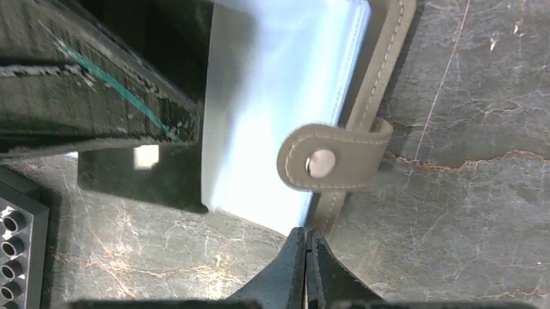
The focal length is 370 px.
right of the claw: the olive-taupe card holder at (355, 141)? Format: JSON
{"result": true}

